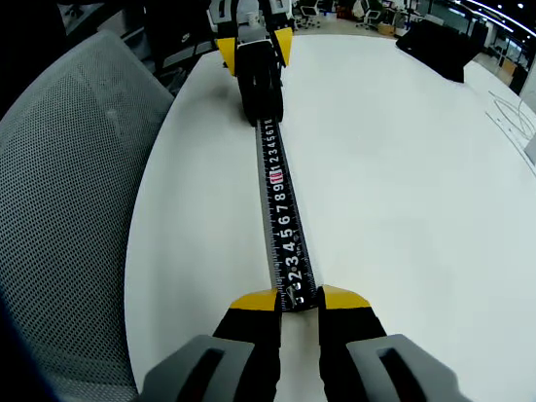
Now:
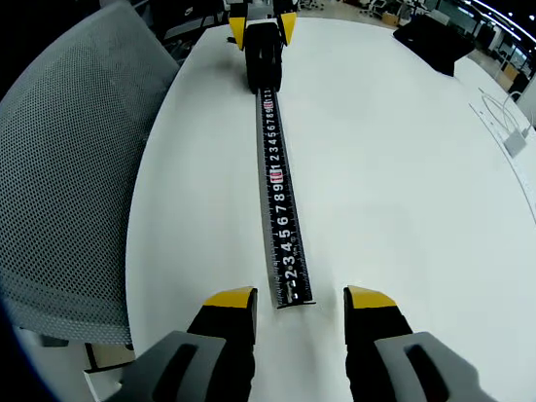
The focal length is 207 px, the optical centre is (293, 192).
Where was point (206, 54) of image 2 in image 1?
[201, 82]
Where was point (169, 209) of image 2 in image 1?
[166, 266]
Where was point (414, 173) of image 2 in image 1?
[441, 203]
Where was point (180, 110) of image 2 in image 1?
[174, 147]
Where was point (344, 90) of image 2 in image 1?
[354, 111]
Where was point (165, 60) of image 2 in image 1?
[158, 92]
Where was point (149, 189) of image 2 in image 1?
[143, 240]
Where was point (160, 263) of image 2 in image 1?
[160, 324]
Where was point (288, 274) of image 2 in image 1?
moved
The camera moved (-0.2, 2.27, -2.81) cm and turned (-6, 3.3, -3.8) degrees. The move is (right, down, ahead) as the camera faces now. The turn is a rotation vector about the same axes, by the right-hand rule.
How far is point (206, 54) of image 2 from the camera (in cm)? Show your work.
Same point in image 1: (201, 82)
Lens distortion: too large to triangulate
Depth ~ 32.0 cm
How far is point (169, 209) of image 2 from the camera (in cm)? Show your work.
Same point in image 1: (166, 266)
Lens distortion: too large to triangulate
Depth ~ 16.4 cm
